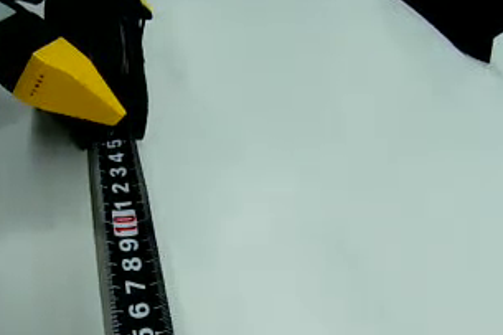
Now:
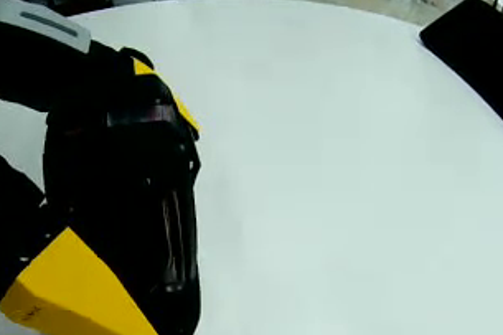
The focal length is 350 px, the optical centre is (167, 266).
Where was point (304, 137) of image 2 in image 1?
[244, 29]
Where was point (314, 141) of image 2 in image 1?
[252, 31]
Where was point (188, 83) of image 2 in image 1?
out of view
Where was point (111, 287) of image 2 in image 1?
[88, 67]
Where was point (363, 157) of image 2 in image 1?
[295, 42]
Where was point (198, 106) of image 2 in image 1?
[158, 12]
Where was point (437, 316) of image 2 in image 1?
[362, 142]
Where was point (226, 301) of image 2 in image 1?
[177, 121]
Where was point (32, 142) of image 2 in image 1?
hidden
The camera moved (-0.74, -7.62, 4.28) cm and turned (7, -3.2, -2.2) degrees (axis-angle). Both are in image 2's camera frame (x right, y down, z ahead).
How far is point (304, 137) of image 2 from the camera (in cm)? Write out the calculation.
Match in image 1: (244, 29)
Lens distortion: too large to triangulate
Depth by eye ~ 20.9 cm
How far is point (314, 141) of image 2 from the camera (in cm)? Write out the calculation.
Match in image 1: (252, 31)
Lens distortion: too large to triangulate
Depth by eye ~ 20.7 cm
